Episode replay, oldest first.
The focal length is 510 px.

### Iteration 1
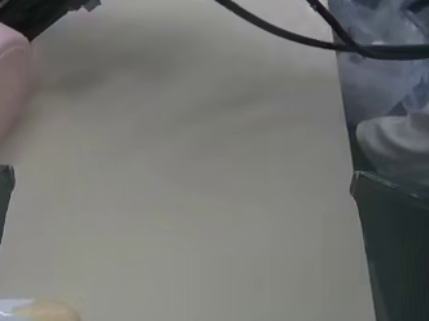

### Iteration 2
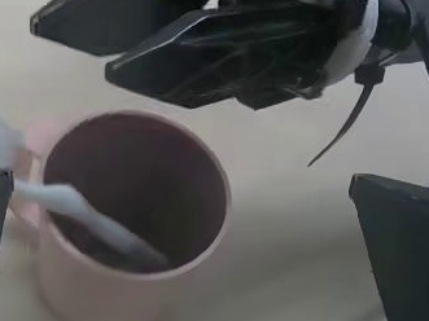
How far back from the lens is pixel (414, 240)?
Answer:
Approximately 85 mm
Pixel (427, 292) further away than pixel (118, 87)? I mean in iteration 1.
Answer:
Nope
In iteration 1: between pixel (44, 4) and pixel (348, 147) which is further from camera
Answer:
Pixel (348, 147)
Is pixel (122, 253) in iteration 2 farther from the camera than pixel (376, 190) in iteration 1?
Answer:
Yep
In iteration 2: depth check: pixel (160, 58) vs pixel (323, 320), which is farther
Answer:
Pixel (323, 320)
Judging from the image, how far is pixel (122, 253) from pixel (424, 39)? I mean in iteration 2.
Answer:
Approximately 182 mm
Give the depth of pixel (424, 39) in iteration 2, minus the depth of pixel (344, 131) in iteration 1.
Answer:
-102 mm
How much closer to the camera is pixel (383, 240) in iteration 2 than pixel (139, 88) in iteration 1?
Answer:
240 mm
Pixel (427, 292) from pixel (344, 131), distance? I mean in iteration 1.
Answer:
Approximately 295 mm
